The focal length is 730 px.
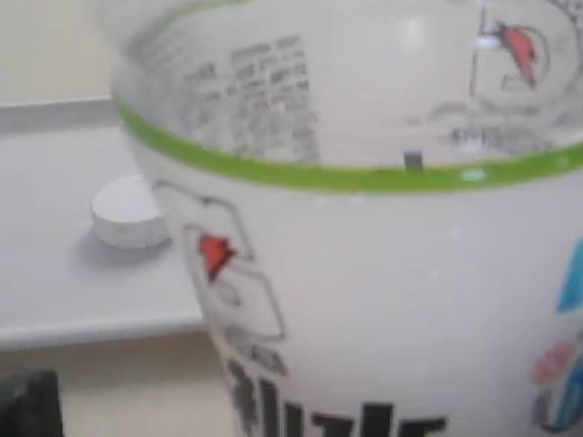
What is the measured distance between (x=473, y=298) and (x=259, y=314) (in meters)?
0.025

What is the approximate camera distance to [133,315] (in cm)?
26.5

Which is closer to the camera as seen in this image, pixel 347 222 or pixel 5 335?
pixel 347 222

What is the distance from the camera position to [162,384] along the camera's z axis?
0.789 feet

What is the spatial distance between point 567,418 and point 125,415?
0.547 ft

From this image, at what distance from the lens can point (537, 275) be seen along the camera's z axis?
0.247 ft

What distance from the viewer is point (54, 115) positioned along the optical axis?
1.299 ft

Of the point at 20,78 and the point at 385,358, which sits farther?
the point at 20,78

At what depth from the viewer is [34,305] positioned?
0.278m

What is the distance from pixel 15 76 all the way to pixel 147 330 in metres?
0.282

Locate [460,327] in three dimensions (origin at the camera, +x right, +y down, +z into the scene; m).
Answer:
(0.018, 0.011, 0.076)

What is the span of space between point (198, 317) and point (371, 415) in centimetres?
17.8

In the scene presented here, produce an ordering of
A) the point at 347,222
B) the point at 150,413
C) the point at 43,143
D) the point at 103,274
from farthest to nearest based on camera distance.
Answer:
the point at 43,143
the point at 103,274
the point at 150,413
the point at 347,222

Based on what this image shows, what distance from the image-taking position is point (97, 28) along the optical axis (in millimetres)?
511

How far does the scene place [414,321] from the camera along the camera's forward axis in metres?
0.075

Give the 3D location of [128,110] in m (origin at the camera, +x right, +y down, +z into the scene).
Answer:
(-0.080, -0.053, 0.370)

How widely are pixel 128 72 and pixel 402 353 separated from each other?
0.370 m

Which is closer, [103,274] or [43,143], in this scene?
[103,274]

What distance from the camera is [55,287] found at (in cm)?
28.5

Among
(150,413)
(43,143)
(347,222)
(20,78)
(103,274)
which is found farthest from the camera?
(20,78)

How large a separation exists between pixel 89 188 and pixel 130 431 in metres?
0.150

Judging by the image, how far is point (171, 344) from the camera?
25.6 cm

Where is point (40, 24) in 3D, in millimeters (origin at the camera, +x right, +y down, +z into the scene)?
(-185, -143, 560)
